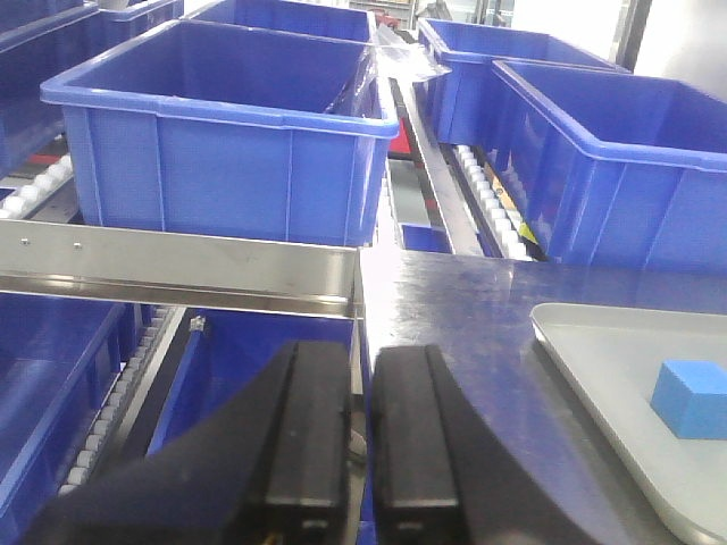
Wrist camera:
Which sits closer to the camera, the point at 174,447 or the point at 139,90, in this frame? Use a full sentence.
Of the point at 174,447 and the point at 139,90, the one in front from the camera's view is the point at 174,447.

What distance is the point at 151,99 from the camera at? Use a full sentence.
The estimated depth of the point at 151,99 from the camera is 54.5 centimetres.

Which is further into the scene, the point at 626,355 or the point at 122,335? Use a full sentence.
Of the point at 626,355 and the point at 122,335, the more distant from the viewpoint is the point at 122,335.

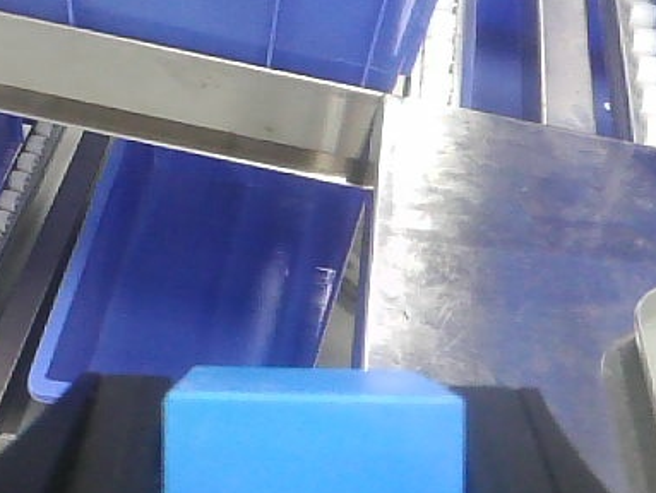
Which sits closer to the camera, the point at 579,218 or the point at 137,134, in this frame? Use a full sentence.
Of the point at 579,218 and the point at 137,134, the one in front from the camera's view is the point at 579,218.

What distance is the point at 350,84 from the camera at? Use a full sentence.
The estimated depth of the point at 350,84 from the camera is 58.2 centimetres.

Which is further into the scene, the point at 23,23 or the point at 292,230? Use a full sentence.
Of the point at 23,23 and the point at 292,230, the more distant from the viewpoint is the point at 292,230.

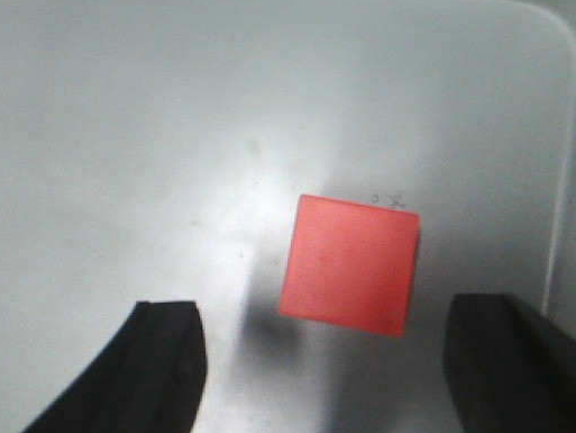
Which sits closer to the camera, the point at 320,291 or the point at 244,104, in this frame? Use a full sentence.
Of the point at 320,291 and the point at 244,104, the one in front from the camera's view is the point at 320,291.

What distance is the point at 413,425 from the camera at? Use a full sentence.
The estimated depth of the point at 413,425 from the camera is 19.0 centimetres.

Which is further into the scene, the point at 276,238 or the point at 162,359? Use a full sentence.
Of the point at 276,238 and the point at 162,359, the more distant from the viewpoint is the point at 276,238.

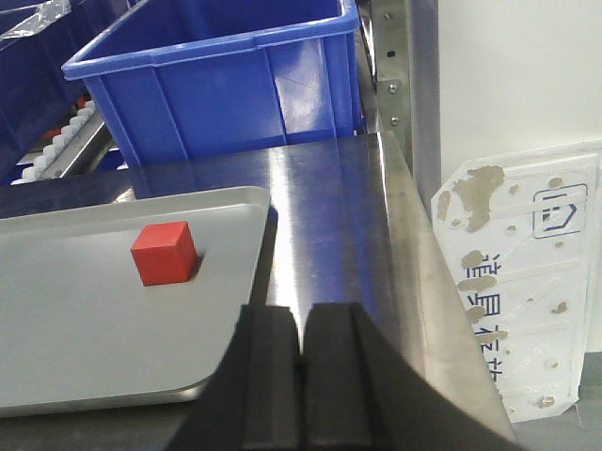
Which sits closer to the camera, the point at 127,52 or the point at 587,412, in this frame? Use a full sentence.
Of the point at 127,52 and the point at 587,412, the one in front from the camera's view is the point at 127,52.

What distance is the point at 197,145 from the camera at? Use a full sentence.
The estimated depth of the point at 197,145 from the camera is 60.2 centimetres.

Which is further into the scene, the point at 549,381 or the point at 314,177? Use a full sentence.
Of the point at 549,381 and the point at 314,177, the more distant from the viewpoint is the point at 549,381.

